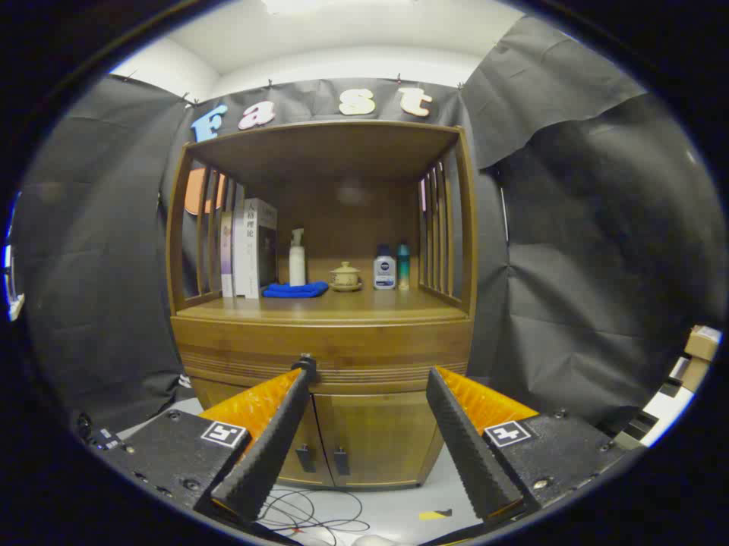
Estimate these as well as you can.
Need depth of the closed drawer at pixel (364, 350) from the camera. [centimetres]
36.6 centimetres

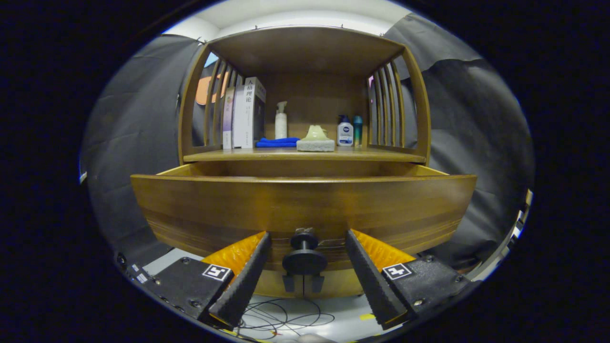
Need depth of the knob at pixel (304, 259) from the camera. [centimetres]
10.6 centimetres

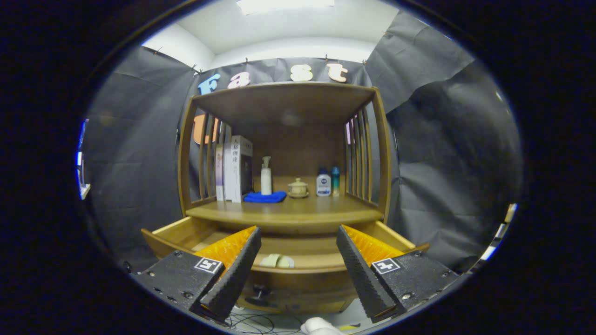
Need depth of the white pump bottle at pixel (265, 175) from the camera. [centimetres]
62.4 centimetres

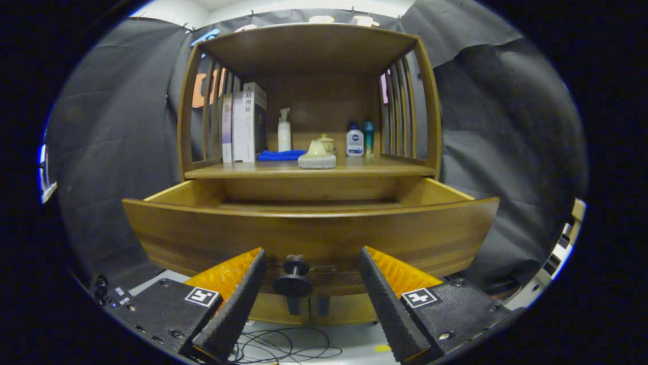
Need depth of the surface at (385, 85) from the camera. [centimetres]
56.3 centimetres

